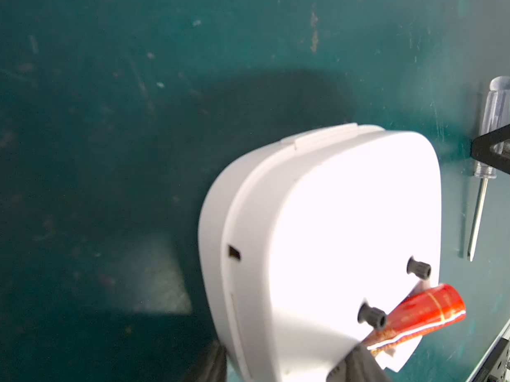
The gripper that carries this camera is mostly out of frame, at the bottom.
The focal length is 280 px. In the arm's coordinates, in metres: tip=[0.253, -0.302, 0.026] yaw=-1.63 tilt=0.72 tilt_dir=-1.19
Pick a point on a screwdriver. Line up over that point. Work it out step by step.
Screwdriver: at (501, 85)
Going straight down, the gripper lands at: (287, 361)
Error right in the picture ≈ 0.223 m
Error up in the picture ≈ 0.113 m
Picture right, in the arm's axes = (cos(yaw), sin(yaw)) = (cos(-1.63), sin(-1.63)) = (-0.059, -0.998)
Picture up, in the arm's axes = (-sin(yaw), cos(yaw)) = (0.998, -0.059)
Move = error right × picture right + error up × picture up = 0.223 × (-0.059, -0.998) + 0.113 × (0.998, -0.059) = (0.100, -0.229) m
Target = tip + move = (0.253, -0.302) + (0.100, -0.229) = (0.353, -0.531) m
Distance to move = √(0.100² + (-0.229)²) = 0.250 m
Lined up to begin with (within 0.02 m)? 0.250 ≥ 0.02, so no
